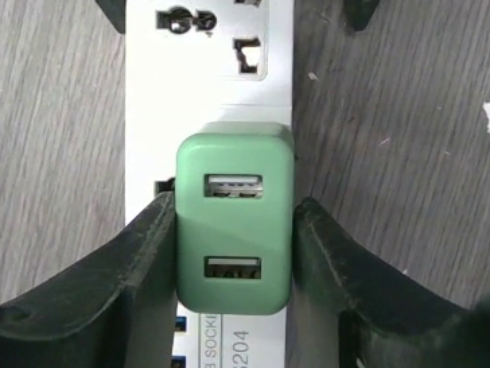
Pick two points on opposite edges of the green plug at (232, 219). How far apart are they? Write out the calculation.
Real size: about 2.5 cm
Edges: (177, 219), (291, 219)
Size in pixels = 291 - 177 = 114 px
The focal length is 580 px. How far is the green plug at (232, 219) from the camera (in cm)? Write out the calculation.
Distance = focal length * real size / size in pixels = 580 * 2.5 / 114 = 12.7 cm
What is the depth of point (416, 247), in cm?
20.2
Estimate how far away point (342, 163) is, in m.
0.20
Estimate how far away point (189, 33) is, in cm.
16.3
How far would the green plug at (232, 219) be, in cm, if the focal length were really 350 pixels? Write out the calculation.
Distance = focal length * real size / size in pixels = 350 * 2.5 / 114 = 7.7 cm
